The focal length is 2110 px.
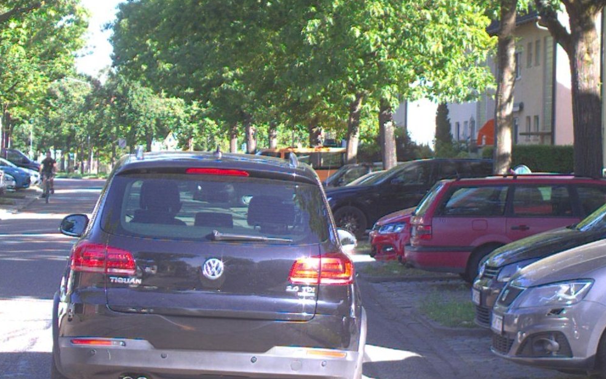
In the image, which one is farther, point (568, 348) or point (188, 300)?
point (568, 348)

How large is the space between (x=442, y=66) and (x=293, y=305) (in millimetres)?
44376

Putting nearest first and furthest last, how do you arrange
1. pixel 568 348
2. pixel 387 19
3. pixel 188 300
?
pixel 188 300, pixel 568 348, pixel 387 19

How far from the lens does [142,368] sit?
11212mm

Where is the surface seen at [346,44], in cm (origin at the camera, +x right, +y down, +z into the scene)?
(113, -372, 5464)

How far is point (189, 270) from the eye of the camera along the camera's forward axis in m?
11.4

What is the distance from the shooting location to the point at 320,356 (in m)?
11.4

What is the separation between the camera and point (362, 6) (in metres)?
54.2

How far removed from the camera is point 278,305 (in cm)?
1140

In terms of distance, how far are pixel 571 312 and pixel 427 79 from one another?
41723 millimetres

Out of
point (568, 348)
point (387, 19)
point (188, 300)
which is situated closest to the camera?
point (188, 300)

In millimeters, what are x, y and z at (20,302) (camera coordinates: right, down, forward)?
(-3154, 1255, 23451)

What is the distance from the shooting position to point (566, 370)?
15.0 meters

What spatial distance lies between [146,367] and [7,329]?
873 centimetres

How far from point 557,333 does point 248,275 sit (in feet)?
13.9

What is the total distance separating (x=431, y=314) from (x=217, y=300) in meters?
11.6

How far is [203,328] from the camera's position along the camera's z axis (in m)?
11.3

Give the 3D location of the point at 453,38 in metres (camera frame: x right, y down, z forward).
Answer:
(3.84, -3.84, 54.14)

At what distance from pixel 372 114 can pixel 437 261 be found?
131ft

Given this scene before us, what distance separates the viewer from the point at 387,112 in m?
65.4

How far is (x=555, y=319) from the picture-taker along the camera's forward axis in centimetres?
1503

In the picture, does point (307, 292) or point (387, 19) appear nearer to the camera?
point (307, 292)
